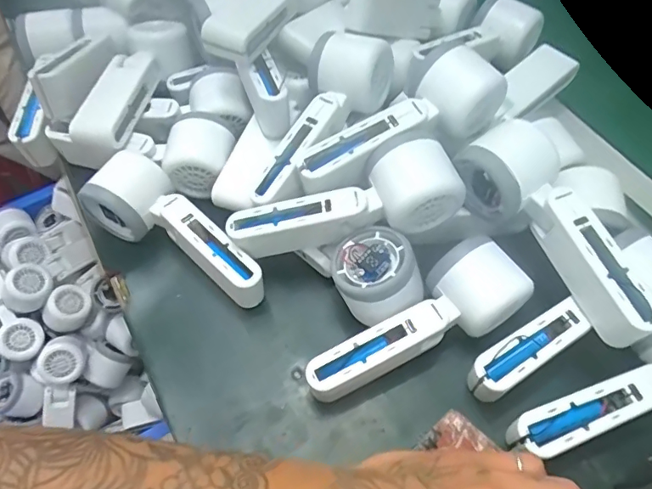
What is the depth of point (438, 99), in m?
0.347
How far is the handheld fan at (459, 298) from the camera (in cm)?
34.8
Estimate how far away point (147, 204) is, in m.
0.368
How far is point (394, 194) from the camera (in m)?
0.338
